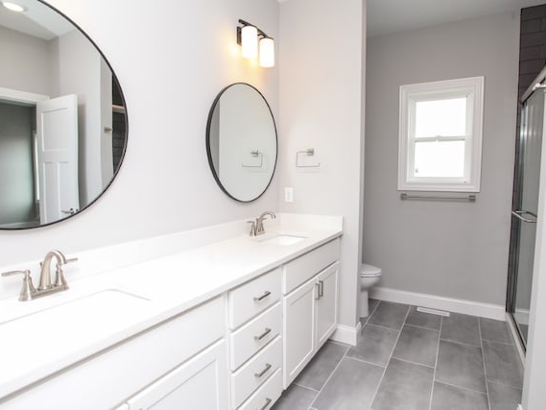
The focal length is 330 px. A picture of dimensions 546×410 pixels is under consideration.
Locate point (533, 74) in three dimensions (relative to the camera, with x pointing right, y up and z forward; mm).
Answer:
(2082, 1044, 2549)

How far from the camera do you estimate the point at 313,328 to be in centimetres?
203

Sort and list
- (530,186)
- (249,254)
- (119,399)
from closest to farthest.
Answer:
(119,399), (249,254), (530,186)

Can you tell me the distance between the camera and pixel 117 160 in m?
1.44

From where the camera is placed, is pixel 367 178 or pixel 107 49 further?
pixel 367 178

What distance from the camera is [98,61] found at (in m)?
1.36

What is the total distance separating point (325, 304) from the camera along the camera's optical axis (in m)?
2.21

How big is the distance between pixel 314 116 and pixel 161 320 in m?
1.91

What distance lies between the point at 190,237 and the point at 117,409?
0.99 m

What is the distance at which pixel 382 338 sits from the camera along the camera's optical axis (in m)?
2.51

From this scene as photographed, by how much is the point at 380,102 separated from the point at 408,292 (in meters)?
1.89

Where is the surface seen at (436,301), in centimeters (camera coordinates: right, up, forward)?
(155, -92, 305)

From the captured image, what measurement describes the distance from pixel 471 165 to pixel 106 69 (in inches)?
113

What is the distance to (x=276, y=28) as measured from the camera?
2543mm

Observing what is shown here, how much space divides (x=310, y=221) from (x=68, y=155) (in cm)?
168

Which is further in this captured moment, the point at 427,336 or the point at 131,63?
the point at 427,336

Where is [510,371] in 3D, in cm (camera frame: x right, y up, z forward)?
(154, -107, 206)

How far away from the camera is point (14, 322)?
100 cm

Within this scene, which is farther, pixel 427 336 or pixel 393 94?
pixel 393 94

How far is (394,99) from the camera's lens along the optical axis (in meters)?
3.10

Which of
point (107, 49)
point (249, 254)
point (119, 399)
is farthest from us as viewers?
point (249, 254)

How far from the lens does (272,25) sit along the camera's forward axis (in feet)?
8.16

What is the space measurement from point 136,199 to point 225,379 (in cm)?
88
